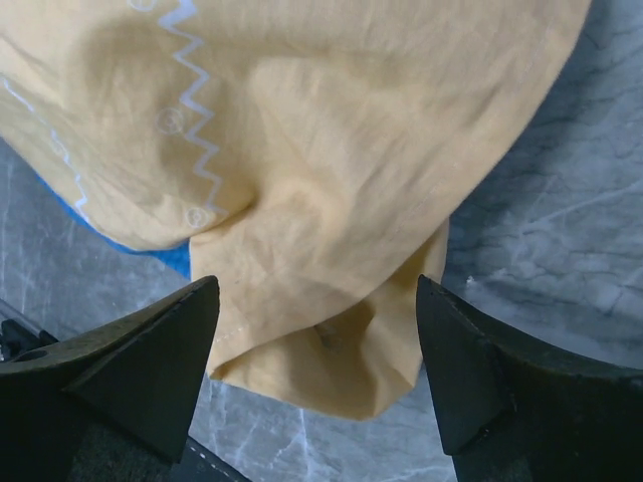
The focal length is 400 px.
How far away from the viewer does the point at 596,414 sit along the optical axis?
0.049 metres

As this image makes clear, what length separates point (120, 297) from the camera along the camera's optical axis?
0.335m

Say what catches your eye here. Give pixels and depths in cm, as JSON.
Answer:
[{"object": "loose yellow hem", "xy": [332, 342], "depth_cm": 20.6}]

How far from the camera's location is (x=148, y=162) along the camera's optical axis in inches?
6.60

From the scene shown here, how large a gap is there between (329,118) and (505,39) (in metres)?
0.059

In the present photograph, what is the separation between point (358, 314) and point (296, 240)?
5.5 centimetres

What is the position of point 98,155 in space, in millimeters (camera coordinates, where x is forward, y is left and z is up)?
(181, 107, 39)

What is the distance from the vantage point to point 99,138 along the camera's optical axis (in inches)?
6.47

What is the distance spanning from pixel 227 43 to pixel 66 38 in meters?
0.062

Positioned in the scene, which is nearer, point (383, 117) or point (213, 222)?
point (383, 117)

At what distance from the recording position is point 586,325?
147mm

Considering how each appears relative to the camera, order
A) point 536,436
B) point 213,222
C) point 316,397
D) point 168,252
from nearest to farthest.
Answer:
point 536,436
point 316,397
point 213,222
point 168,252

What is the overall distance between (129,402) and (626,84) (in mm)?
172

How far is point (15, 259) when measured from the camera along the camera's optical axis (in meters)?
0.454

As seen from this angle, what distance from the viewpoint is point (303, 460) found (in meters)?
0.244

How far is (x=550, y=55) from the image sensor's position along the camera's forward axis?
4.52 inches

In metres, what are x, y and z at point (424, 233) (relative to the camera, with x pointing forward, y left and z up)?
(0.138, -0.033, 0.002)

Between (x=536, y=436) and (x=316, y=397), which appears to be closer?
(x=536, y=436)
